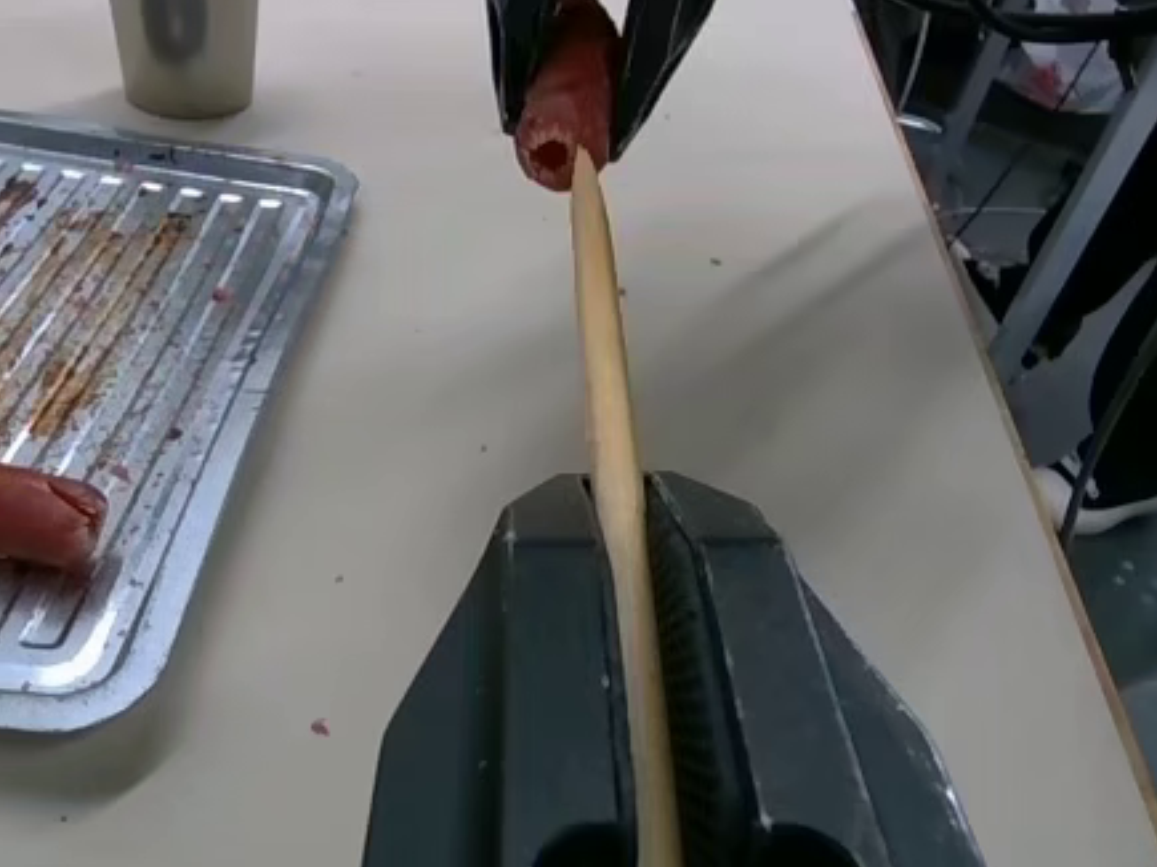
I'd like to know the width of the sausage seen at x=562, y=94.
approximately 0.013m
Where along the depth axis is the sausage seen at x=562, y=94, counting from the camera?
approximately 0.161m
